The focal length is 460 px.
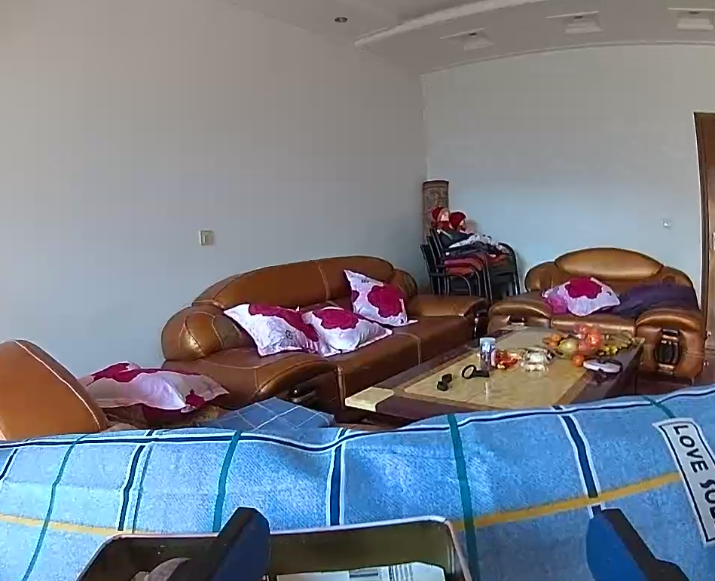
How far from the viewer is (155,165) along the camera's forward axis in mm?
2476

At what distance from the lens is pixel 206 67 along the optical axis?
8.893 ft

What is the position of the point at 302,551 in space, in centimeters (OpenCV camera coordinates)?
(-3.3, 13.6, 21.7)

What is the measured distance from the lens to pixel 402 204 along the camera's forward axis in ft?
13.976

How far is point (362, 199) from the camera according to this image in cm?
384.3

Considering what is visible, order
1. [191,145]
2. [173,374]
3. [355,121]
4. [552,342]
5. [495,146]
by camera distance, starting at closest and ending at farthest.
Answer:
1. [173,374]
2. [552,342]
3. [191,145]
4. [355,121]
5. [495,146]

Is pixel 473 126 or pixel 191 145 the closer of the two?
pixel 191 145

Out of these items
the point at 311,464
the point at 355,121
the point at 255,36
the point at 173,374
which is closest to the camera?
the point at 311,464

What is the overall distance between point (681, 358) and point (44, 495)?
3125 millimetres

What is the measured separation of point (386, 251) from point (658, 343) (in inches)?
92.55

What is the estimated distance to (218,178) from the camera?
9.256ft

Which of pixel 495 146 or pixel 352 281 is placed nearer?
pixel 352 281

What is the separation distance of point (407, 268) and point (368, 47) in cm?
213.8

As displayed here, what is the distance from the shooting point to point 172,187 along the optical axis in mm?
2572

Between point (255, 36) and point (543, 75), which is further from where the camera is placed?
point (543, 75)

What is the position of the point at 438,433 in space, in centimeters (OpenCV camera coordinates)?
(5.3, 9.4, 29.1)

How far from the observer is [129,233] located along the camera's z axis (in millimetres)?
2362

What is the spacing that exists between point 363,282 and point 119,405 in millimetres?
2129

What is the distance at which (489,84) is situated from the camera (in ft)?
13.637

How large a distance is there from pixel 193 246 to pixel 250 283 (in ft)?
1.410

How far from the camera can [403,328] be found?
2881 mm

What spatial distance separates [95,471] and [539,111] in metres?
4.454

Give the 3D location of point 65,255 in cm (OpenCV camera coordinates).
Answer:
(-151.5, -26.2, 206.7)
